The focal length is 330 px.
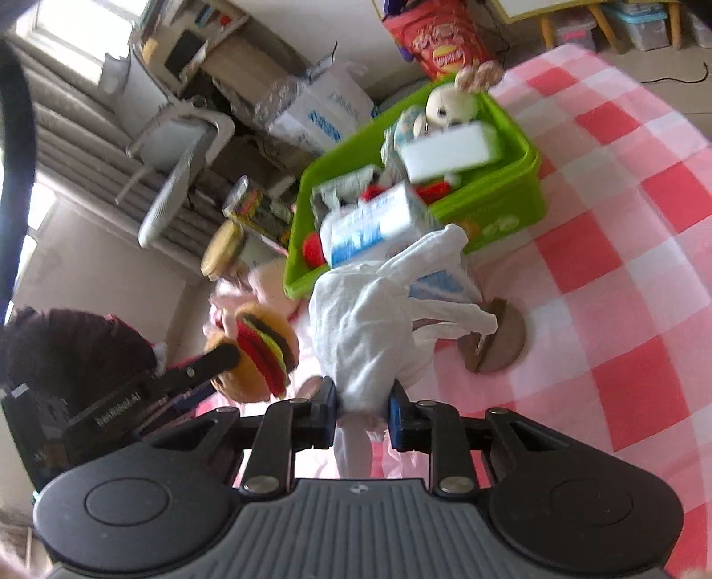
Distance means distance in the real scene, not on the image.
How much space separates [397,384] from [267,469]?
68mm

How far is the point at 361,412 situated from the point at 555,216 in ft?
0.73

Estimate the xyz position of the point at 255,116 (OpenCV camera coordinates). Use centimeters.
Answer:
(-38.0, -70.9, 103.6)

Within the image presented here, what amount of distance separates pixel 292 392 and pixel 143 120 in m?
1.46

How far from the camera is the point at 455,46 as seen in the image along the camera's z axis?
0.72 m

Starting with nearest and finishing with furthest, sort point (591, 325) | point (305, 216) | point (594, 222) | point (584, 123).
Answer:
1. point (591, 325)
2. point (594, 222)
3. point (584, 123)
4. point (305, 216)

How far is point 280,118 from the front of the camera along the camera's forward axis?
3.241 ft

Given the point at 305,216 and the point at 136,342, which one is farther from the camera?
the point at 136,342

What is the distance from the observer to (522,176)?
0.624ft

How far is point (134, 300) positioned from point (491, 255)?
180.1 centimetres

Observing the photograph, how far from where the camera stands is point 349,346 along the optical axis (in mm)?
120

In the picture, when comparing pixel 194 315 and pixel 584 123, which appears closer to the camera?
pixel 584 123

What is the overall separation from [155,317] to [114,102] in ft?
3.92

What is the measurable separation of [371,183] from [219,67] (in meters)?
1.14

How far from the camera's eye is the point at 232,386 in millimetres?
222

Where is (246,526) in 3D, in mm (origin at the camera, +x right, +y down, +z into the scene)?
(-19, 36, 44)

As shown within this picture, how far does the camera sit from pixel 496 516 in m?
0.04

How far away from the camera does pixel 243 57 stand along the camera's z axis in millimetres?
1011

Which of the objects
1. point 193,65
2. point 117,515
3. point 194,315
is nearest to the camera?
point 117,515

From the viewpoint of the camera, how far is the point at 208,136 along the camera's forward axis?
101.4 centimetres

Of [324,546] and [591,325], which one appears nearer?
[324,546]

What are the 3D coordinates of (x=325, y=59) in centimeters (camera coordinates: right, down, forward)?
(-12.1, -90.9, 95.5)

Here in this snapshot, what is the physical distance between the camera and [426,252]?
135 mm
